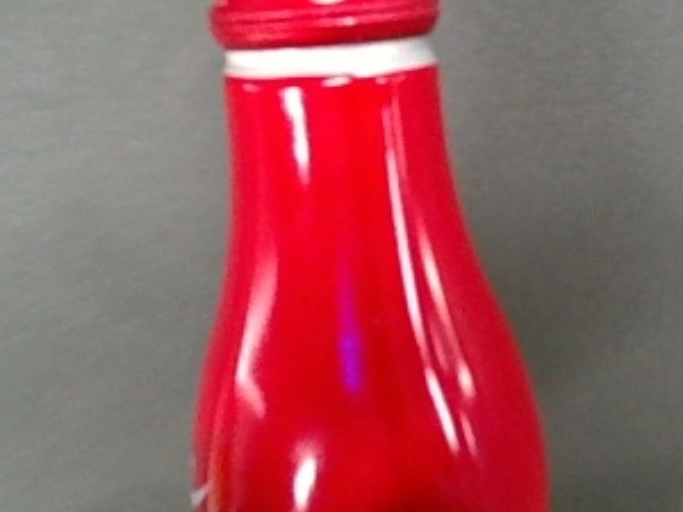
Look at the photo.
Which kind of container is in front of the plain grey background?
Bottle
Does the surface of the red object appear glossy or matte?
Glossy
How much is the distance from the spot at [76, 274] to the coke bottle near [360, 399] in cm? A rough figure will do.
about 9 centimetres
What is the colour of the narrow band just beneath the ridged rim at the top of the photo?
White
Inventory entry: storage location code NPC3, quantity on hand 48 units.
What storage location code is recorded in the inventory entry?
NPC3
